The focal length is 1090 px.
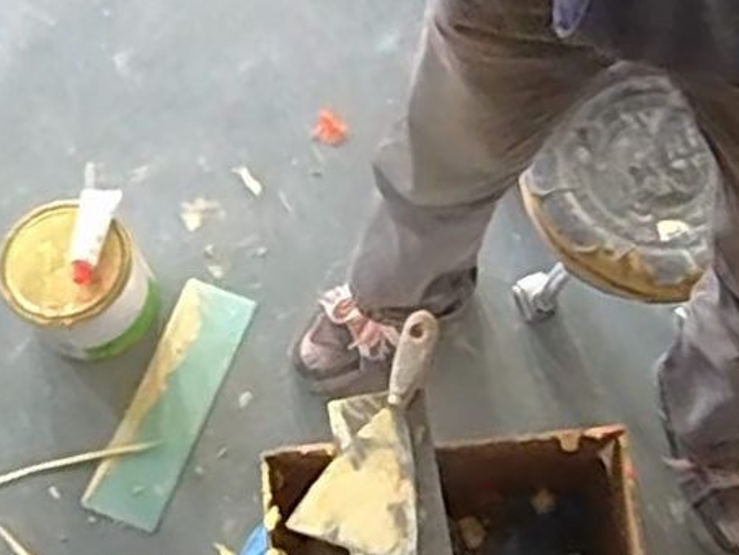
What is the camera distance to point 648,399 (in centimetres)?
134.1

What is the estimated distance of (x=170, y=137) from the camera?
5.006 feet

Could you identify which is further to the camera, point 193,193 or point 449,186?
point 193,193

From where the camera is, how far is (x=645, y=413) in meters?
1.34

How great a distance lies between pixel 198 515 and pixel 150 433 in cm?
11.9

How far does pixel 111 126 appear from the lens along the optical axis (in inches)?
60.65

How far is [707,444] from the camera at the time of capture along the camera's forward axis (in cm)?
118.1

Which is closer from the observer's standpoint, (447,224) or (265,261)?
(447,224)

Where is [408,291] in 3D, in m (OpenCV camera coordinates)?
(0.043, 0.015, 1.201)

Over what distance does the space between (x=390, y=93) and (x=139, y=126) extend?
356 millimetres

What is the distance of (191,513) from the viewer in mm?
1322

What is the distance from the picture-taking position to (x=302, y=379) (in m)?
1.37

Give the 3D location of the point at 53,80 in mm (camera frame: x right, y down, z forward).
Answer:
(-453, -281, 1559)

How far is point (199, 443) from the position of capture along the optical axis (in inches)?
53.20

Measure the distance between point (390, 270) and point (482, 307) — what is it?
285 millimetres

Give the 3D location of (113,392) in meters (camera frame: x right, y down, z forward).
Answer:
(-0.323, 0.145, 1.381)

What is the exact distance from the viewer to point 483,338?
4.570 feet

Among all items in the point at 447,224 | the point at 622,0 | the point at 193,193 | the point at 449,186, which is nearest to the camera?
the point at 622,0

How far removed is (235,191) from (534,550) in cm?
62.5

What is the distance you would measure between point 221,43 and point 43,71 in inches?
10.13

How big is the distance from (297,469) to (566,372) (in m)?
0.51

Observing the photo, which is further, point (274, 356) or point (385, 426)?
point (274, 356)

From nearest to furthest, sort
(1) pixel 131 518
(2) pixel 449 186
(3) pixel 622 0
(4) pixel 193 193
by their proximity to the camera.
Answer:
(3) pixel 622 0, (2) pixel 449 186, (1) pixel 131 518, (4) pixel 193 193
